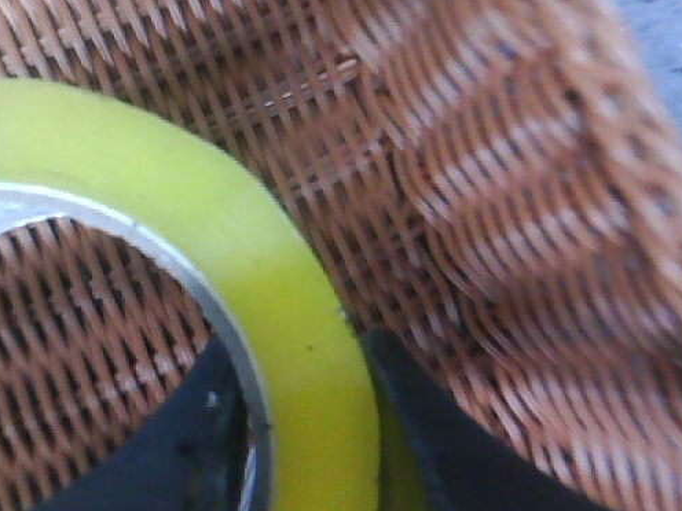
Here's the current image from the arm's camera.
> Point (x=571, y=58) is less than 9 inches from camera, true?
Yes.
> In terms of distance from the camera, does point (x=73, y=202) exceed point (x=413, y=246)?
No.
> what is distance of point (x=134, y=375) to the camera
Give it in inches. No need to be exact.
7 inches.
